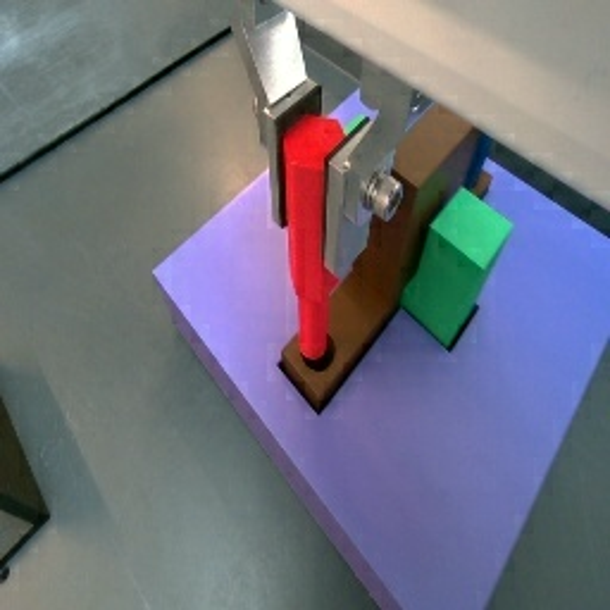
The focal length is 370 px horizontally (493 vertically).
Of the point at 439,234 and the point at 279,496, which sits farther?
the point at 279,496

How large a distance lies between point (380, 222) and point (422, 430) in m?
0.09

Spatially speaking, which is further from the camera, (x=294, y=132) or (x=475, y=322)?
(x=475, y=322)

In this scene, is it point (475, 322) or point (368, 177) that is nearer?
point (368, 177)

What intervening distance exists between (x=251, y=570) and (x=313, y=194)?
17.5 centimetres

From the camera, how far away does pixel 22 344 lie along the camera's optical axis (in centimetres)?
28.9

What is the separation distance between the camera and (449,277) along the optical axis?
7.52 inches

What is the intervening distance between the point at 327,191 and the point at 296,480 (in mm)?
131

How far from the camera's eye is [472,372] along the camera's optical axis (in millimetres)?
211

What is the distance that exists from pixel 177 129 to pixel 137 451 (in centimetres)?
26.0

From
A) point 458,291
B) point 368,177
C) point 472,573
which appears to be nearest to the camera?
point 368,177

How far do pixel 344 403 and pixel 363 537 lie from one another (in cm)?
5.1

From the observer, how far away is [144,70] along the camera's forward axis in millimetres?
427

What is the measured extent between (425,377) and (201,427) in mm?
150

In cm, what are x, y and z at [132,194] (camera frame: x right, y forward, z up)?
(-16.0, 35.7, 8.0)

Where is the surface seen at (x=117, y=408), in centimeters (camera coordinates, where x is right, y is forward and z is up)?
(-12.9, 26.4, -5.6)

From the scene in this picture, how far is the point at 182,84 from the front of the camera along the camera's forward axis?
1.416ft

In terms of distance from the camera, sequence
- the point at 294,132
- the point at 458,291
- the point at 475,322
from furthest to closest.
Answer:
the point at 475,322, the point at 458,291, the point at 294,132

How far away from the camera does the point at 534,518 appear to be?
0.745 feet

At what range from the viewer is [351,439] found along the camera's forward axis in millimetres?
196

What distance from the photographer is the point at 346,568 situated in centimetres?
21.9

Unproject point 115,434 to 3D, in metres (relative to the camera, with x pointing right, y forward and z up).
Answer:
(-0.127, 0.257, -0.068)

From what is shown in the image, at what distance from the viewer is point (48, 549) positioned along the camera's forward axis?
22.7 centimetres
